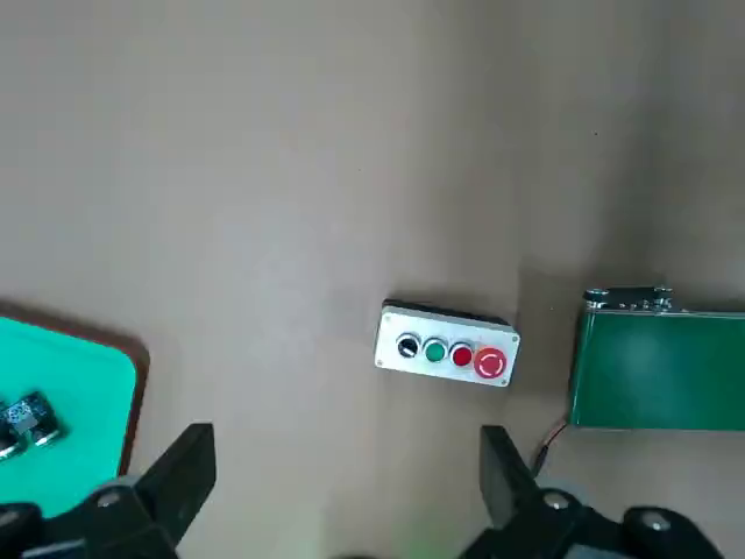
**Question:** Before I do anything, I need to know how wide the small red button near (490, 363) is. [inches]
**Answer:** 1.5

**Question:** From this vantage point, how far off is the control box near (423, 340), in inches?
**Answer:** 21.7

